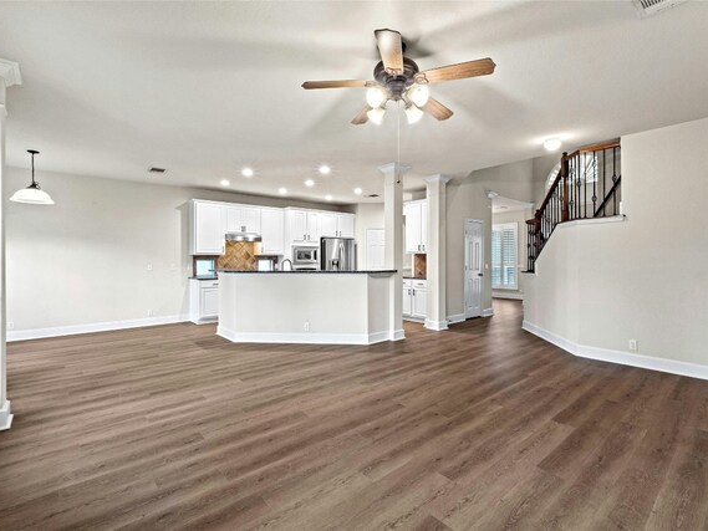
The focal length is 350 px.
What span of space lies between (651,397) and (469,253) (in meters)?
4.56

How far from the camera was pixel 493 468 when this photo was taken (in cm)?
208

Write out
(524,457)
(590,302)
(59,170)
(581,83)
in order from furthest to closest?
(59,170), (590,302), (581,83), (524,457)

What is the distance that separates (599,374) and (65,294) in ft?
25.8

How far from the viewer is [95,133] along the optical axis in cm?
416

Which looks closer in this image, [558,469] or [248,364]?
[558,469]

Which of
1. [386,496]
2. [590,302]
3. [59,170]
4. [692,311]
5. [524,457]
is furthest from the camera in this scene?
[59,170]

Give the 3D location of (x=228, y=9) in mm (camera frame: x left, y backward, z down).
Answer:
(742, -2101, -1519)

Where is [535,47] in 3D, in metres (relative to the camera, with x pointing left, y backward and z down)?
(-1.27, -2.41, -1.51)

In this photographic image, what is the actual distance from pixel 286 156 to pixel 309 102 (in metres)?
1.81

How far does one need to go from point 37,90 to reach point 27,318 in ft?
14.0

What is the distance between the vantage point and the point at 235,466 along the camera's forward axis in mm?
2137

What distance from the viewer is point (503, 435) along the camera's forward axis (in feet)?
8.04

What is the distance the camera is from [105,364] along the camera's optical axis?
14.0 ft

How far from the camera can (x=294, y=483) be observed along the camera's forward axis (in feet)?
6.48

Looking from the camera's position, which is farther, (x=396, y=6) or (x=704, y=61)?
(x=704, y=61)

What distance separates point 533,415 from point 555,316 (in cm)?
275

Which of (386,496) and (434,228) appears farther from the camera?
(434,228)

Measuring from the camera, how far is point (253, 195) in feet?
26.2

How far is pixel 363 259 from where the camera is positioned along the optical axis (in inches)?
363

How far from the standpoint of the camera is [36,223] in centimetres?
579

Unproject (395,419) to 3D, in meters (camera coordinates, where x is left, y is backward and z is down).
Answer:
(-0.32, -2.72, 1.20)

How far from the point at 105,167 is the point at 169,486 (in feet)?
17.9
